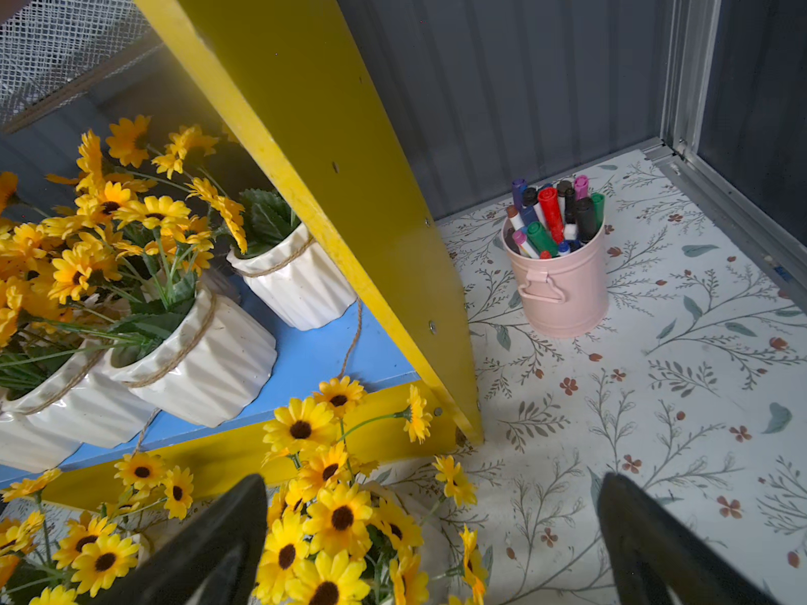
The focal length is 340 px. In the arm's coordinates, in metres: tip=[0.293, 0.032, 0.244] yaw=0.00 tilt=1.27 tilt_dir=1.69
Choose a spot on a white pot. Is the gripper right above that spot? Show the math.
White pot: at (204, 374)
Spot straight below the gripper: (556, 602)
Error right in the picture ≈ -0.204 m
Error up in the picture ≈ 0.108 m
Picture right, in the arm's axes = (cos(yaw), sin(yaw)) = (cos(0.00), sin(0.00)) = (1.000, 0.000)
Picture up, in the arm's axes = (-sin(yaw), cos(yaw)) = (0.000, 1.000)
Move = error right × picture right + error up × picture up = -0.204 × (1.000, 0.000) + 0.108 × (0.000, 1.000) = (-0.204, 0.108) m
Goal = tip + move = (0.293, 0.032) + (-0.204, 0.108) = (0.089, 0.140) m
Length of the move = √((-0.204)² + 0.108²) = 0.231 m
Lined up (within 0.02 m)? 0.231 ≥ 0.02, so no
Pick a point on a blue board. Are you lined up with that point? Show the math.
Blue board: at (309, 350)
Spot straight below the gripper: (556, 602)
Error right in the picture ≈ -0.160 m
Error up in the picture ≈ 0.150 m
Picture right, in the arm's axes = (cos(yaw), sin(yaw)) = (cos(0.00), sin(0.00)) = (1.000, 0.000)
Picture up, in the arm's axes = (-sin(yaw), cos(yaw)) = (0.000, 1.000)
Move = error right × picture right + error up × picture up = -0.160 × (1.000, 0.000) + 0.150 × (0.000, 1.000) = (-0.160, 0.150) m
Goal = tip + move = (0.293, 0.032) + (-0.160, 0.150) = (0.133, 0.182) m
Length of the move = √((-0.160)² + 0.150²) = 0.219 m
Lined up (within 0.02 m)? 0.219 ≥ 0.02, so no
